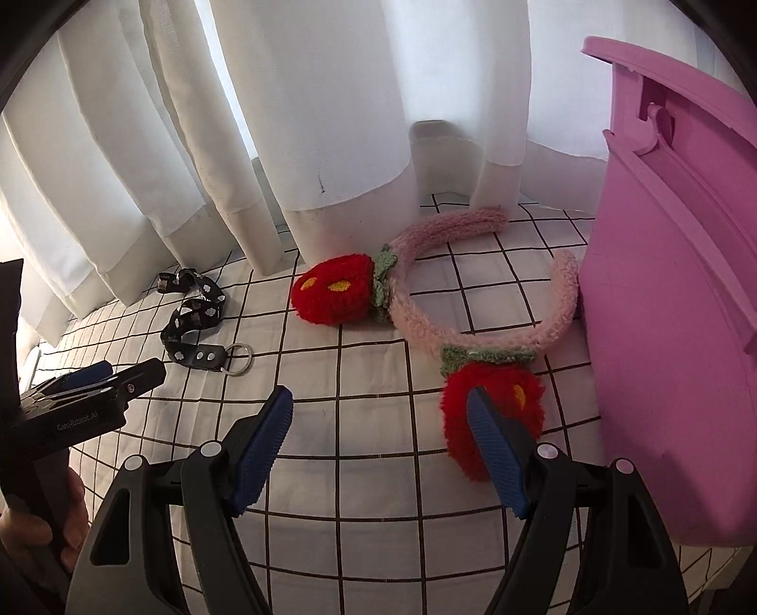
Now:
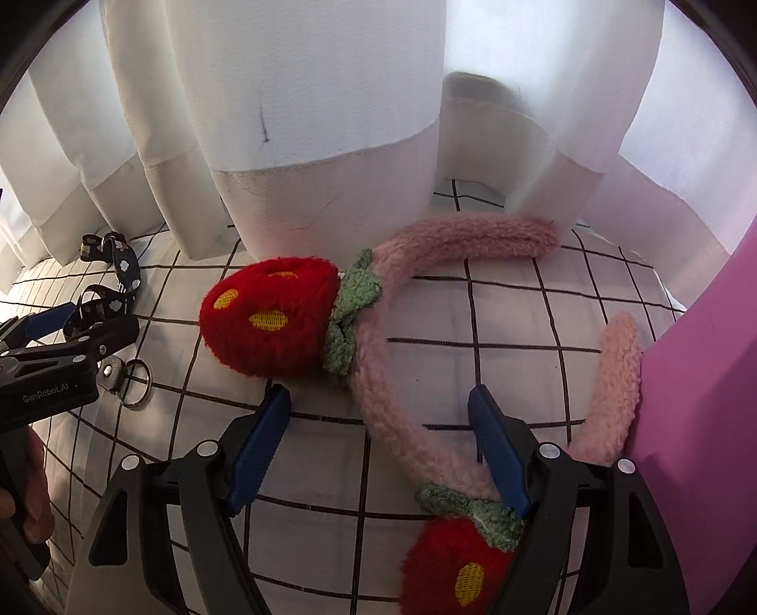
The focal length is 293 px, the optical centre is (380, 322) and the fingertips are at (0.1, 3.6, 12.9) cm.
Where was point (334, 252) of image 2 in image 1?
[366, 249]
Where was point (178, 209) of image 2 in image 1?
[254, 241]
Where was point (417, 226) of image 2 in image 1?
[411, 227]
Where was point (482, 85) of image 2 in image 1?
[435, 126]
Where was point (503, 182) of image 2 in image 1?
[467, 188]
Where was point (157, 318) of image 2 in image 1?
[245, 316]
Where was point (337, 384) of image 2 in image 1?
[383, 318]
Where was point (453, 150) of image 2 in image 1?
[427, 173]
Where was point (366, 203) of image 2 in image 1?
[380, 218]
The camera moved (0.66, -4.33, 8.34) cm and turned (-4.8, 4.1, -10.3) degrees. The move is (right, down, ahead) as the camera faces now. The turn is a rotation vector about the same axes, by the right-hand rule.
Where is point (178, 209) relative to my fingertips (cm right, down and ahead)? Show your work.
In image 1: (254, 241)
Lens distortion: too large to triangulate
Estimated depth: about 12.9 cm
Right of the camera: about -11.6 cm
Down from the camera: about -6.4 cm
From the fingertips = (right, down, depth) - fingertips = (-11.6, -6.4, 12.9) - (0.1, 3.6, 12.9) = (-11.7, -10.0, 0.0) cm
Between the fingers? no
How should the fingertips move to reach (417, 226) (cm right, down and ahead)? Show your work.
In image 1: (411, 227)
Lens distortion: too large to triangulate
Estimated depth: about 13.6 cm
Right of the camera: about 1.8 cm
Down from the camera: about -4.6 cm
From the fingertips = (right, down, depth) - fingertips = (1.8, -4.6, 13.6) - (0.1, 3.6, 12.9) = (1.7, -8.2, 0.7) cm
Between the fingers? no
